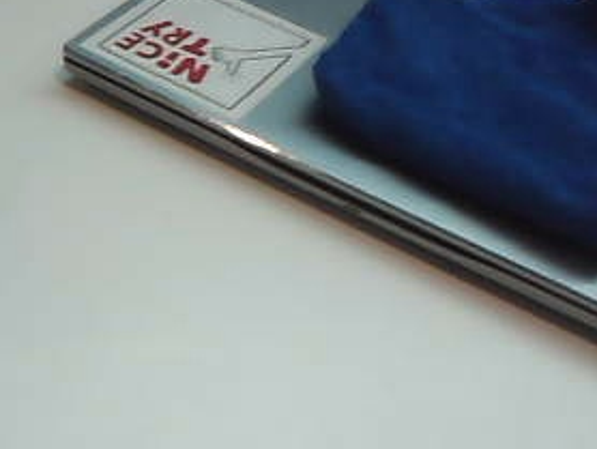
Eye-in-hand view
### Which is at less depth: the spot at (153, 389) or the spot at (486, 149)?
the spot at (153, 389)

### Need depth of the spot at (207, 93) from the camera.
0.462 m

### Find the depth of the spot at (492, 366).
0.394 m

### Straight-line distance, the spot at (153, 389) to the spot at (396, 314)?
0.110 m

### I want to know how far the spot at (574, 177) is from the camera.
0.427 m

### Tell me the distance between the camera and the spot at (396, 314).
0.405 m

